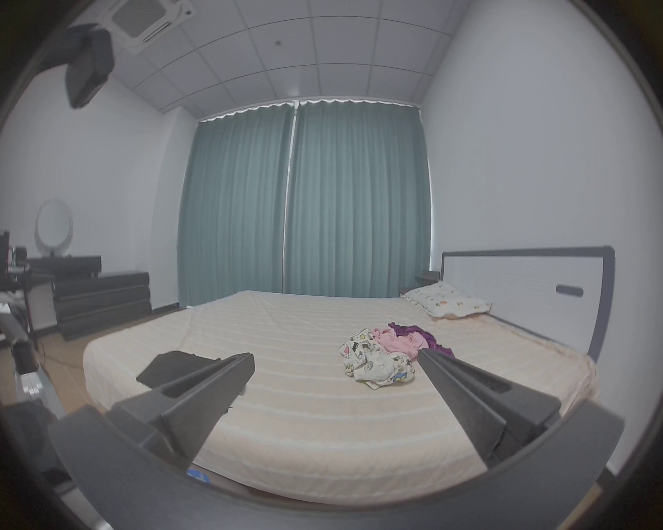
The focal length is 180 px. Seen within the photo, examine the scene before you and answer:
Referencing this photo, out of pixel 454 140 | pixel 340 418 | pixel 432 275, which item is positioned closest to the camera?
pixel 340 418

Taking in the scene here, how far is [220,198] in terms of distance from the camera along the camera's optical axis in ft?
6.572

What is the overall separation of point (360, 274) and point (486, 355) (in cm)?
150.0

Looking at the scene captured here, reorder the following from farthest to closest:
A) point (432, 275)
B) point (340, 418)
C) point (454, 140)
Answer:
point (432, 275) > point (454, 140) > point (340, 418)

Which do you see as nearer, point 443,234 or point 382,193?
point 443,234

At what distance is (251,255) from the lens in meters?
2.022

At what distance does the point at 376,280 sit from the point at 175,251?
2.710m

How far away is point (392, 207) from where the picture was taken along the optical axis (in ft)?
6.303

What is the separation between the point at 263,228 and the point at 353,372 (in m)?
1.892

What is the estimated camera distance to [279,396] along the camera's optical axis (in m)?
0.393

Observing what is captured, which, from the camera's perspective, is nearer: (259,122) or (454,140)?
(454,140)

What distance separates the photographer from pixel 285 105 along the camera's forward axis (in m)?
1.896

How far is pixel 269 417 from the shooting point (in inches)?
12.43

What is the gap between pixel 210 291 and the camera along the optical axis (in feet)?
6.793

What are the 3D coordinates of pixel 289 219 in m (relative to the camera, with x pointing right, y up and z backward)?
(-0.471, 0.523, -1.976)

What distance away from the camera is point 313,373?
513mm

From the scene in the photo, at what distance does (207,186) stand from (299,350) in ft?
8.127

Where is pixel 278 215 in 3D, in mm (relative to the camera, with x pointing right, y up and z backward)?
(-605, 578, -1982)

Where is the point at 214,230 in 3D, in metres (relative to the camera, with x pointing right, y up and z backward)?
(-1.488, 0.451, -2.024)

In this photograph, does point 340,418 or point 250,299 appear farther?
point 250,299

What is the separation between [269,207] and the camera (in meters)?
1.982

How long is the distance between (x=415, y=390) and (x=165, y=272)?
284.2 centimetres

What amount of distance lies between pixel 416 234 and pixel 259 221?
1.835m
